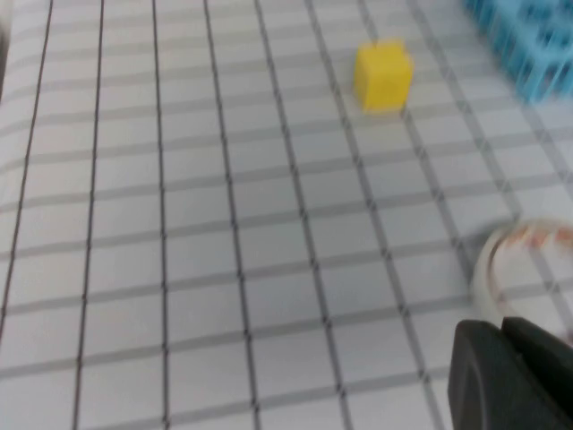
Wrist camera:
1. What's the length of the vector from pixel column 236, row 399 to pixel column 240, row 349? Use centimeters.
about 2.9 centimeters
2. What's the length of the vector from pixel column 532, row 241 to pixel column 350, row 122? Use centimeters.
about 16.5 centimeters
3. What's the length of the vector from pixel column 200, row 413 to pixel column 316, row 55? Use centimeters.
about 32.8 centimeters
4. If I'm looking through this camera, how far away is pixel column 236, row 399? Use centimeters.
about 30.5 centimeters
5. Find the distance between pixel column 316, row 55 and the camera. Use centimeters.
about 49.3 centimeters
